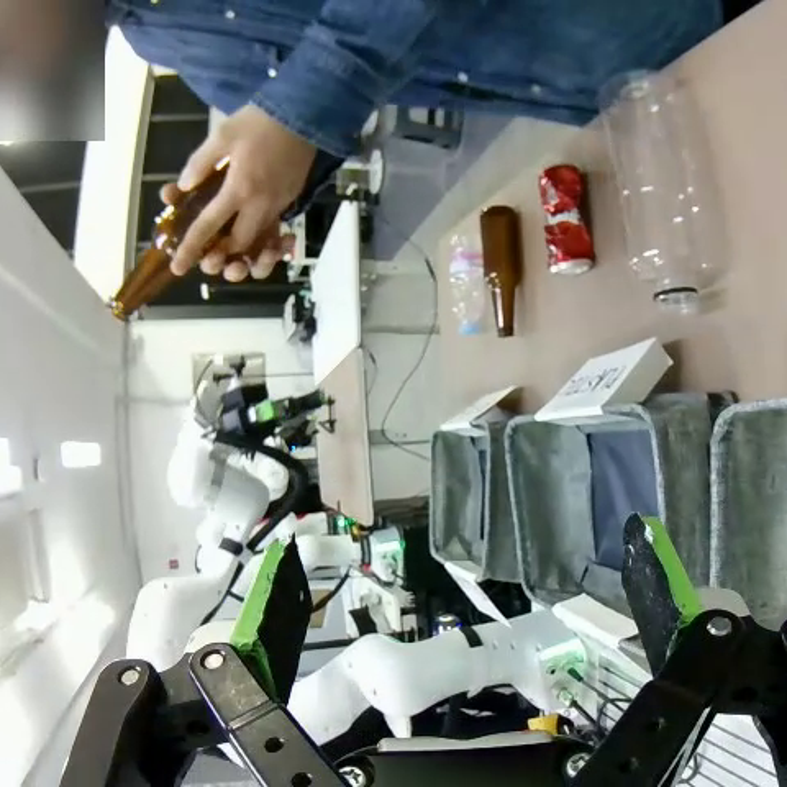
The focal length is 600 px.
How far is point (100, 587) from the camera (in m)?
3.680
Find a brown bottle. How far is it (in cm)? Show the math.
Pixel: (499, 222)
Edges: (497, 206), (510, 335)
Apparent size = sqrt((510 - 497)^2 + (335 - 206)^2) = 130 px
Physical size: about 20.0 cm
Distance from the camera = focal length * physical size / apparent size = 600 * 20.0 / 130 = 92.3 cm
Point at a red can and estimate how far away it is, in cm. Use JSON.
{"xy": [561, 184], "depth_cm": 69.0}
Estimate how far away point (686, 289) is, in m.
0.529
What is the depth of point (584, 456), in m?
0.706
